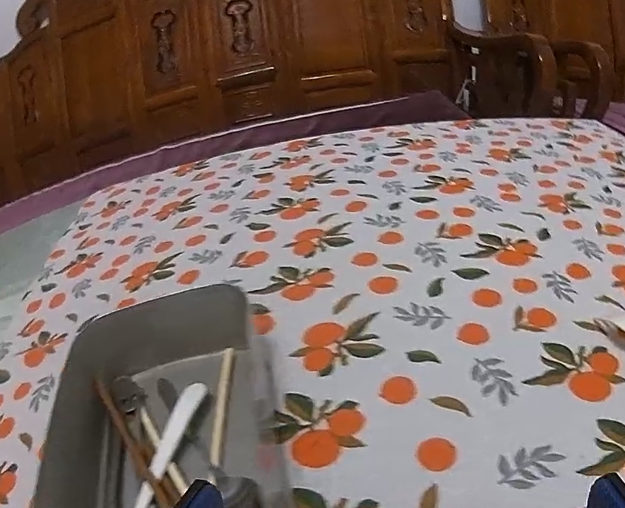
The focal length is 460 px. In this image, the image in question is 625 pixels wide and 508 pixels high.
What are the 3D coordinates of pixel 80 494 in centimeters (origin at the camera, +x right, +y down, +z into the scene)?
(-13.7, 12.0, 20.3)

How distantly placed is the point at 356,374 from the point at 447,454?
0.255ft

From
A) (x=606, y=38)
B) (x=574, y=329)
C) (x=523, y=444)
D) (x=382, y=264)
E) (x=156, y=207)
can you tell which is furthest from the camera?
(x=606, y=38)

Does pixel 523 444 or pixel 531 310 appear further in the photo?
pixel 531 310

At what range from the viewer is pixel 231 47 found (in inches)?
47.18

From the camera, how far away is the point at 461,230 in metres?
0.388

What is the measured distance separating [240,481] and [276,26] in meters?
1.243

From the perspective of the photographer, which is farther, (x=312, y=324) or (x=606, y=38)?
(x=606, y=38)

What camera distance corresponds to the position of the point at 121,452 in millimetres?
243

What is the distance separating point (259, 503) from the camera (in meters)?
0.201

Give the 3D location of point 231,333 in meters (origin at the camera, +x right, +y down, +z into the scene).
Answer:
(-0.053, 0.050, 0.291)

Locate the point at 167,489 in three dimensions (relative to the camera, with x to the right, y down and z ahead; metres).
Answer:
(-0.081, 0.115, 0.206)

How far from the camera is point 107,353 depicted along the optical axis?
0.281m

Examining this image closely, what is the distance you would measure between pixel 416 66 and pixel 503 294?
42.56 inches

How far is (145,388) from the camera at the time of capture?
286 millimetres

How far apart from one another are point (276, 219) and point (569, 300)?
28.4cm

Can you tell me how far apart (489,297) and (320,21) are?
112.5 cm

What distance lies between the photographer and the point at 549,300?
293mm

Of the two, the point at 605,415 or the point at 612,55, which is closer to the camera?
the point at 605,415

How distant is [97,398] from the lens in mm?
265

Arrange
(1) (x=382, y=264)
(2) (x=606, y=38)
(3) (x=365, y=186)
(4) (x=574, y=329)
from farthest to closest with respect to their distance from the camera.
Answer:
(2) (x=606, y=38)
(3) (x=365, y=186)
(1) (x=382, y=264)
(4) (x=574, y=329)

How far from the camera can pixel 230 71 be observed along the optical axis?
3.986 feet

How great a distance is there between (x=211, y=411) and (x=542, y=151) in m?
0.510
